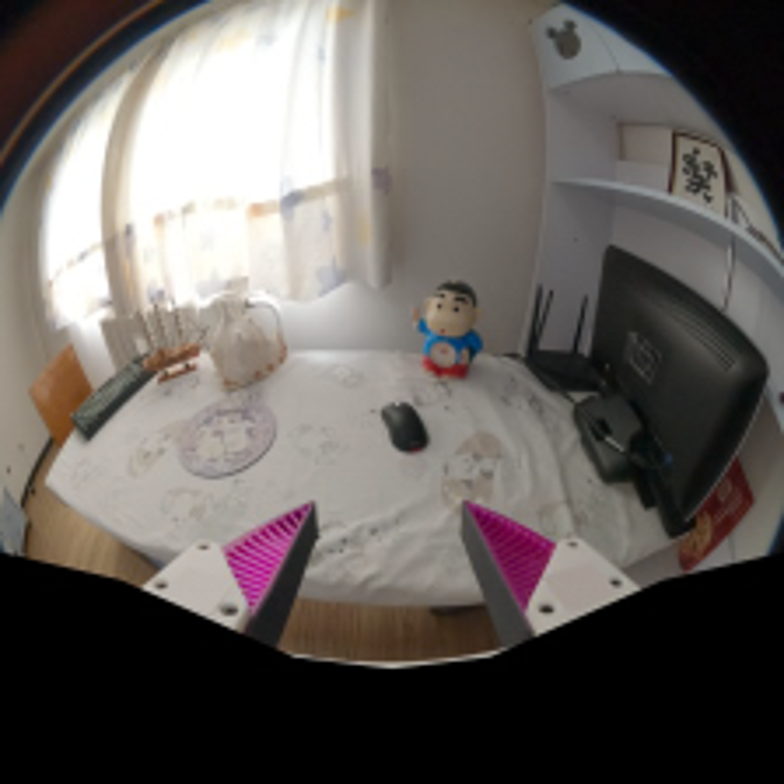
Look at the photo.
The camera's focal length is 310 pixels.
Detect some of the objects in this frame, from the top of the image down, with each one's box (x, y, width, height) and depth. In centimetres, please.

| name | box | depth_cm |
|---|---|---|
| blue cartoon figurine | [413, 280, 70, 98] | 67.5 |
| glass pitcher | [206, 290, 81, 98] | 62.0 |
| round placemat | [178, 399, 98, 81] | 53.3 |
| black computer mouse | [382, 402, 45, 50] | 55.8 |

